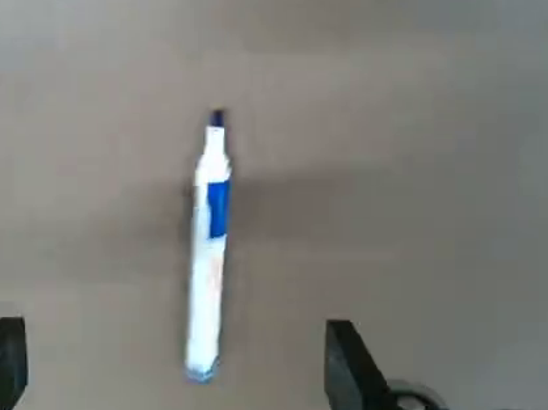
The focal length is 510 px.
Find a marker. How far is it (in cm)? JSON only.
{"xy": [207, 246], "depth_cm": 23.9}
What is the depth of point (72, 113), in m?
0.23
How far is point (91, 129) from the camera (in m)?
0.23
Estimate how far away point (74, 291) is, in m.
0.26
